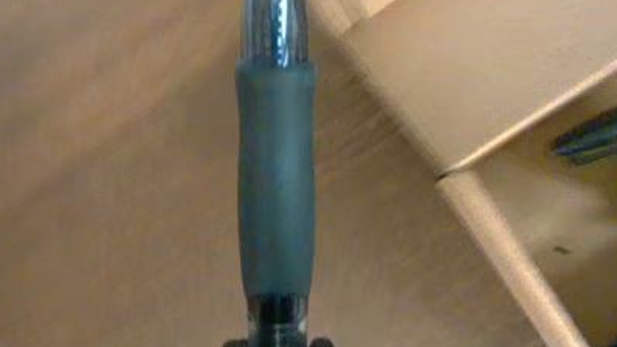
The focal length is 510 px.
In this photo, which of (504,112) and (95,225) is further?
(95,225)

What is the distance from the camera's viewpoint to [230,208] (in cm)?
31.2

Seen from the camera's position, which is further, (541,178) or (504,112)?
(541,178)

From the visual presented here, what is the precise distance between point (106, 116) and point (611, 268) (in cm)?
31.4

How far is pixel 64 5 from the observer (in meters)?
0.344

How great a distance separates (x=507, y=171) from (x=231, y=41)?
0.181 m

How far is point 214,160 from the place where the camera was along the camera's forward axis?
12.40 inches

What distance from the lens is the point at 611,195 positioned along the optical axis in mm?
267

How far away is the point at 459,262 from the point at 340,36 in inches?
5.79

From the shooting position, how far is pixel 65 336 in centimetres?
33.2

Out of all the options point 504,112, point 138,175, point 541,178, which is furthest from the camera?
point 138,175

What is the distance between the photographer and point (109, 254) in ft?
1.075

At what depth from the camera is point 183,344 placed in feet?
1.029

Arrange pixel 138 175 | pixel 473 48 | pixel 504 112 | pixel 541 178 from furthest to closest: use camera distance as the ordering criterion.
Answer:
pixel 138 175 → pixel 541 178 → pixel 473 48 → pixel 504 112

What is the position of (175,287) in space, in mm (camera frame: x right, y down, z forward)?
(-85, 73, 317)

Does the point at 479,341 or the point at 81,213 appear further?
the point at 81,213

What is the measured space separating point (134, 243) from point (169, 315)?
0.171 ft

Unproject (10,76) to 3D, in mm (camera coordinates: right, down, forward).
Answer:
(-214, -69, 351)

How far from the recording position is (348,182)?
29.7 centimetres

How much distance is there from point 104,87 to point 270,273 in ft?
0.981

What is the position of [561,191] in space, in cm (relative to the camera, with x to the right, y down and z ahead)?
(13.4, 1.0, 27.2)

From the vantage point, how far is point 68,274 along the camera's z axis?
1.094 feet

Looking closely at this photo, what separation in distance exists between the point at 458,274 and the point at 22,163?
299mm
